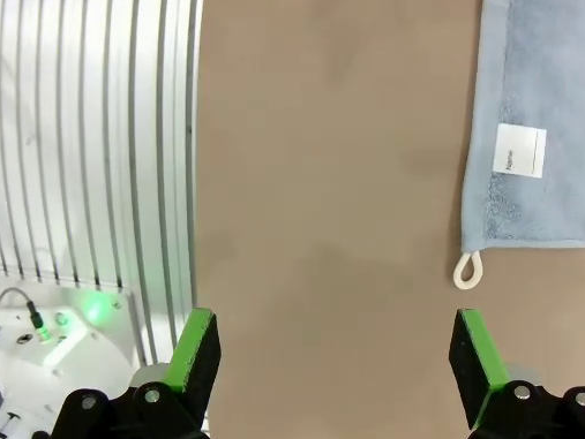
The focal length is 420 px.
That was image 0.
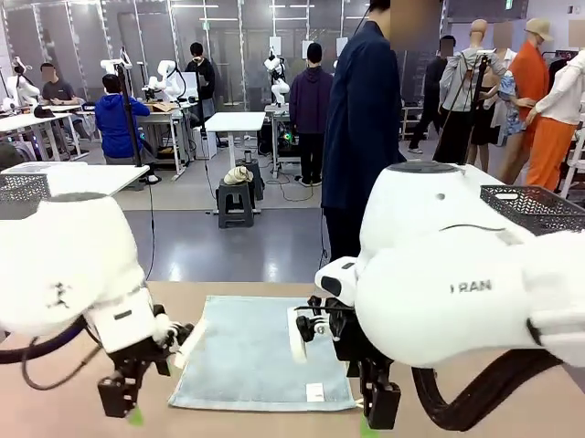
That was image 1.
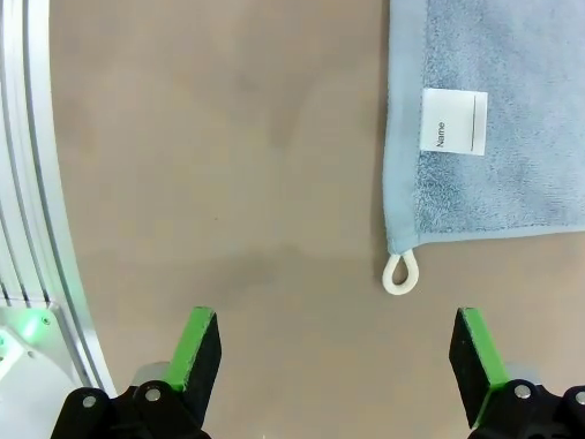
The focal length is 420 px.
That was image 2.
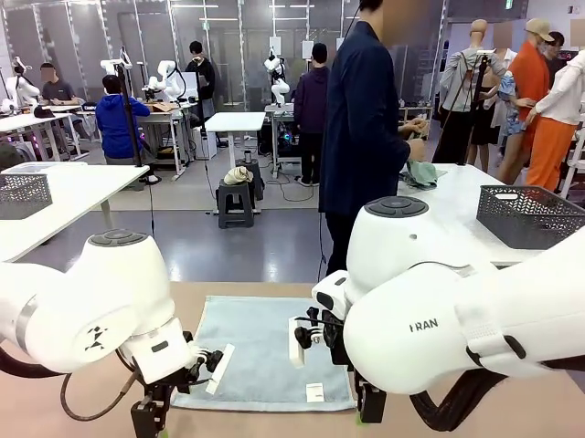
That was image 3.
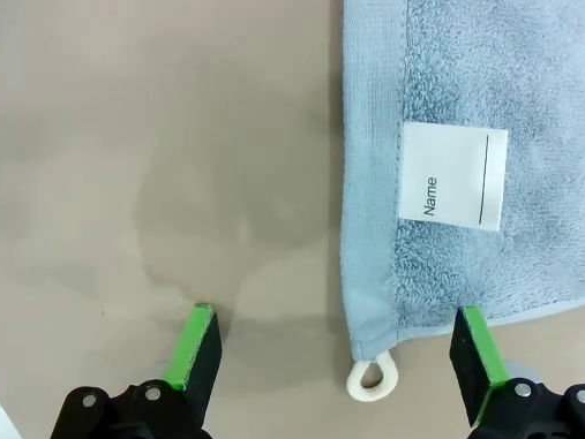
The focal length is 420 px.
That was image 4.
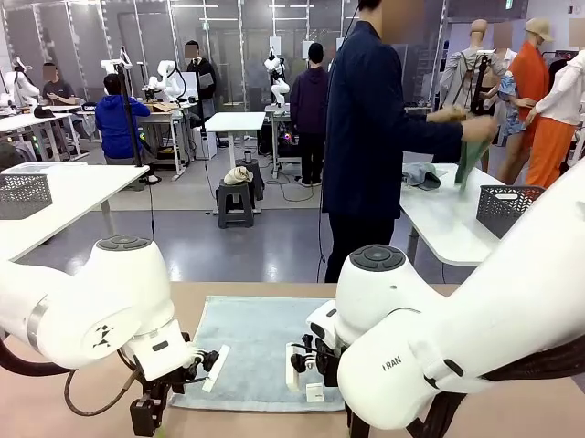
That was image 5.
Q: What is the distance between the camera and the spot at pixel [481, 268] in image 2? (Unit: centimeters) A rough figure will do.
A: 23 centimeters.
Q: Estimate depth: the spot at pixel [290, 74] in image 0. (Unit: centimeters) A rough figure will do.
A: 24 centimeters.
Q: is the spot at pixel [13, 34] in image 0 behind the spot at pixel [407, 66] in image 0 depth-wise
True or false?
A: True.
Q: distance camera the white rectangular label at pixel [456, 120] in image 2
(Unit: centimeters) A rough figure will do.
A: 20 centimeters.
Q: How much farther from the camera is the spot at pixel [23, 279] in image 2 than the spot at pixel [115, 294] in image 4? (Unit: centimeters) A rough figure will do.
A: 24 centimeters.
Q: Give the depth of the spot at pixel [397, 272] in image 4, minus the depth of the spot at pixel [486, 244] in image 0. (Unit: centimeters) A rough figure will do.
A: -12 centimeters.
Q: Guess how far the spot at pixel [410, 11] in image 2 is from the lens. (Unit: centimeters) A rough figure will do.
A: 18 centimeters.
